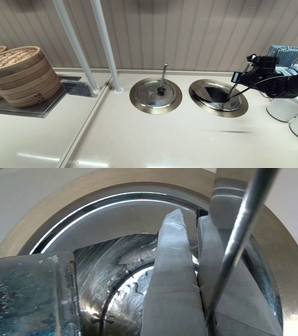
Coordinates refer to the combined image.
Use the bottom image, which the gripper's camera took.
<question>Depth estimate for point (202, 191), please. Use millimeters.</question>
<answer>239 millimeters</answer>
<question>What's the distance to point (75, 223) from the camera position? Use millimeters.</question>
<answer>257 millimeters</answer>
<question>Guess how far point (39, 240) is from the lens. Use millimeters.</question>
<answer>253 millimeters</answer>
<question>What's the z-distance of point (107, 197) from the camera? Use millimeters.</question>
<answer>258 millimeters</answer>
